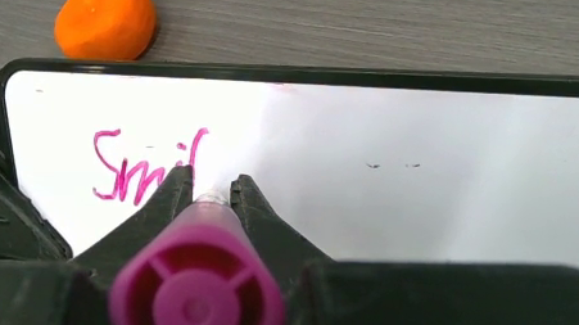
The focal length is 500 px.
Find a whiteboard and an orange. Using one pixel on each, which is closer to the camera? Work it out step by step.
Whiteboard: pixel (393, 175), depth: about 16.5 cm
Orange: pixel (105, 22), depth: about 37.8 cm
Comparison: 16.5 < 37.8
Closer to the camera: whiteboard
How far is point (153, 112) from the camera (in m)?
0.206
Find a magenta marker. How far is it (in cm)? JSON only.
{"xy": [197, 303], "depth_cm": 4.8}
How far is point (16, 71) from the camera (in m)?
0.236
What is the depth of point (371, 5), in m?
0.343
